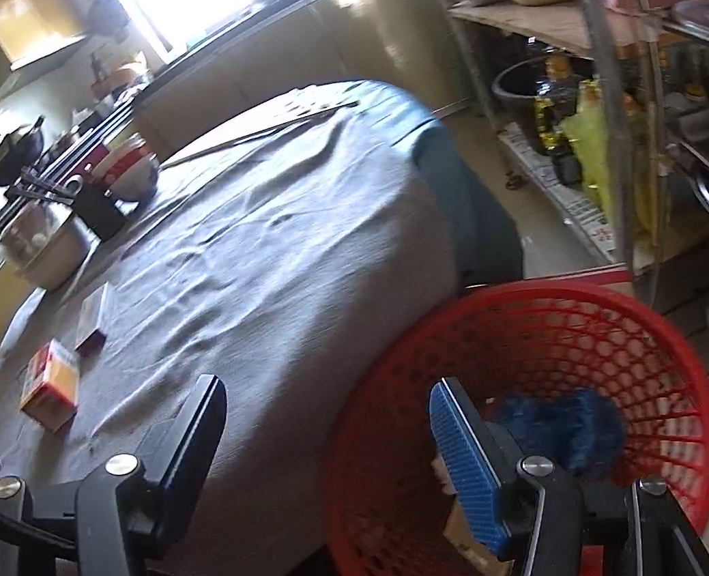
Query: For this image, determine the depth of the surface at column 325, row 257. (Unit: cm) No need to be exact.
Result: 31
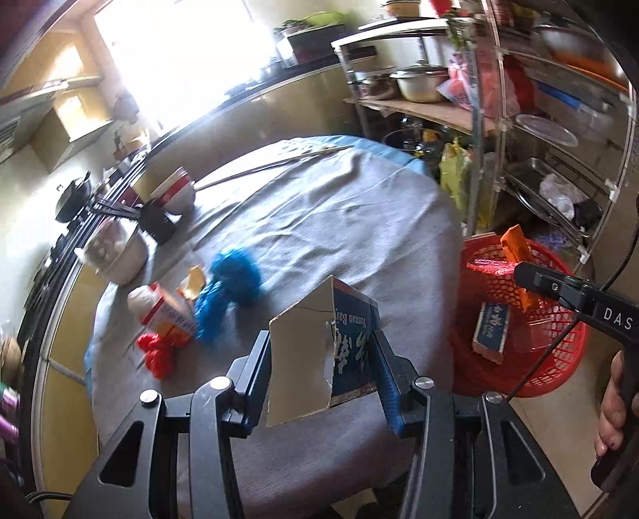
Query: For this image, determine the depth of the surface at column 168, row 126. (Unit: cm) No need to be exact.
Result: 153
